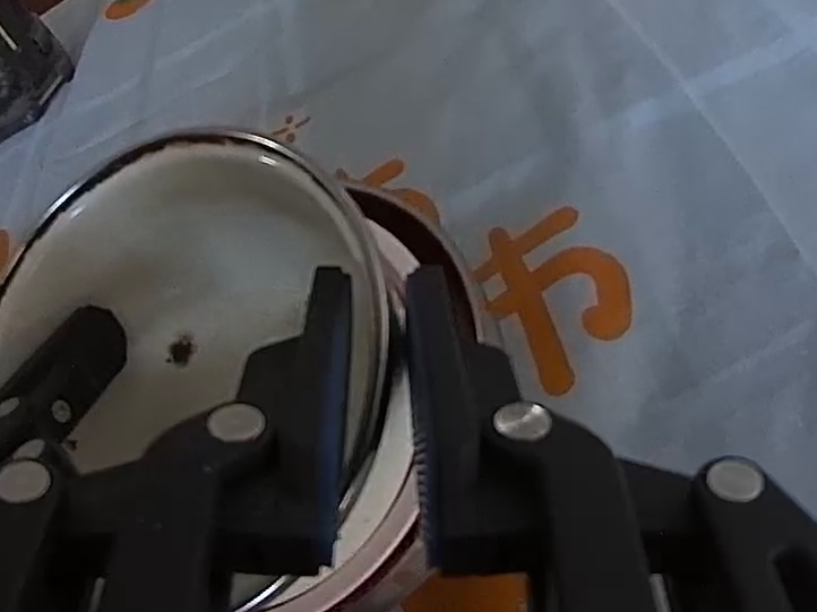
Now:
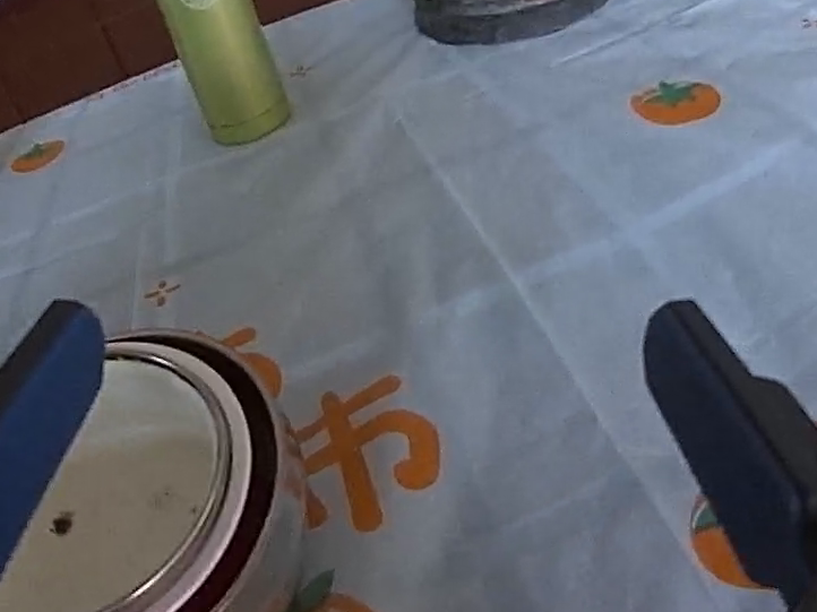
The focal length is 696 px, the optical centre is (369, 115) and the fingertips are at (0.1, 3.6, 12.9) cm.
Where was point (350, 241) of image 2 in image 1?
[495, 53]
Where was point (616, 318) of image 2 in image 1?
[800, 134]
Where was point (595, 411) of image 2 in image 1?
[794, 242]
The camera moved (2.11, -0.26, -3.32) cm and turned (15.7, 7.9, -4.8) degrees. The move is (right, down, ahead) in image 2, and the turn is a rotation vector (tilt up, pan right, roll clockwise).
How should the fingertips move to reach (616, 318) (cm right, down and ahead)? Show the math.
In image 1: (800, 134)
Lens distortion: too large to triangulate
Estimated depth ≈ 23.6 cm
Right of the camera ≈ 9.1 cm
Down from the camera ≈ 7.4 cm
Offset = (right, down, depth) - fingertips = (9.1, 7.4, 23.6) - (0.1, 3.6, 12.9) = (9.0, 3.8, 10.7) cm
If I closed now, would that point be between the fingertips? no
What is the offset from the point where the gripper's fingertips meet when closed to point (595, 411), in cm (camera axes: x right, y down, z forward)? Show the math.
In image 1: (794, 242)
Lens distortion: too large to triangulate
Estimated depth ≈ 20.4 cm
Right of the camera ≈ 7.4 cm
Down from the camera ≈ 9.7 cm
Offset = (right, down, depth) - fingertips = (7.4, 9.7, 20.4) - (0.1, 3.6, 12.9) = (7.3, 6.1, 7.5) cm
If I closed now, would that point be between the fingertips? no
